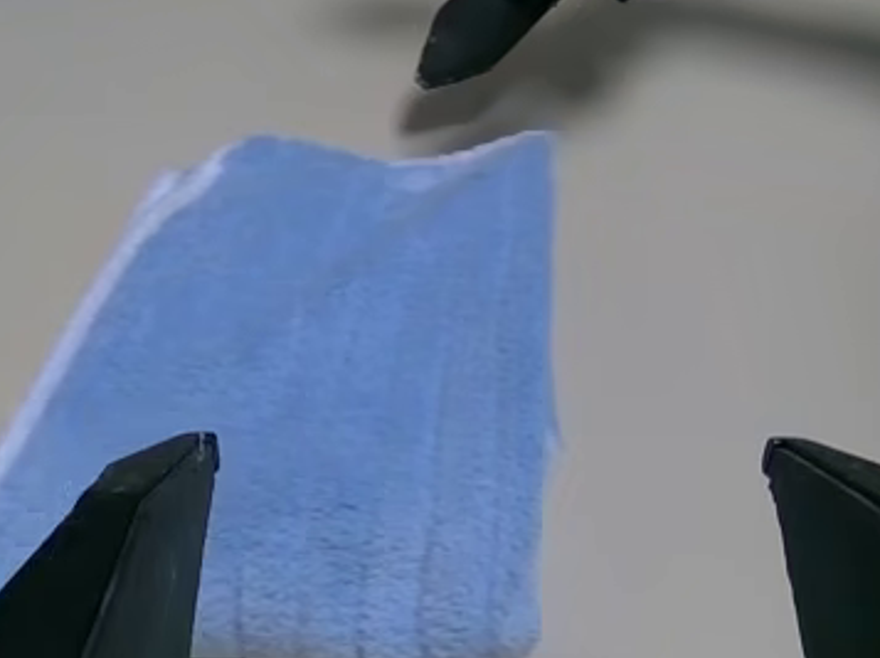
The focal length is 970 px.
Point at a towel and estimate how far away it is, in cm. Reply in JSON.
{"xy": [336, 311], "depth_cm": 25.7}
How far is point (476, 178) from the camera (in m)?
0.30
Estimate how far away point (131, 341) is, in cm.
25.0
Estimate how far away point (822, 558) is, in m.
0.10
